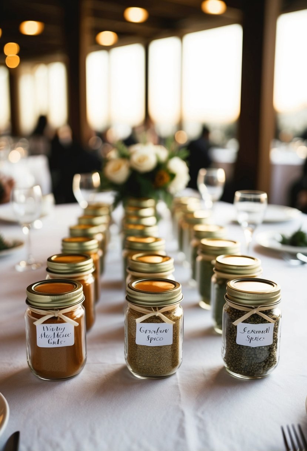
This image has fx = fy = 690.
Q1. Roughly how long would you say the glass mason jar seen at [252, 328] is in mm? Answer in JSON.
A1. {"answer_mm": 134}

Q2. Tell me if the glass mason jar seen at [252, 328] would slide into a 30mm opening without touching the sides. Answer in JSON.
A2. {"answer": false}

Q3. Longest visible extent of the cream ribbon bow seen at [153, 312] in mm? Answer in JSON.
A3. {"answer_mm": 60}

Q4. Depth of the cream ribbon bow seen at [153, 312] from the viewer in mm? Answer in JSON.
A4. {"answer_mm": 910}

